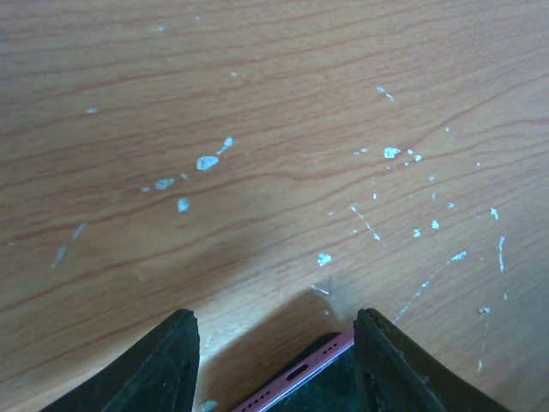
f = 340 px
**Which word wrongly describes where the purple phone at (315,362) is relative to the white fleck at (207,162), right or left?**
left

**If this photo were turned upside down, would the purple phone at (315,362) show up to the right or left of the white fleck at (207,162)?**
left

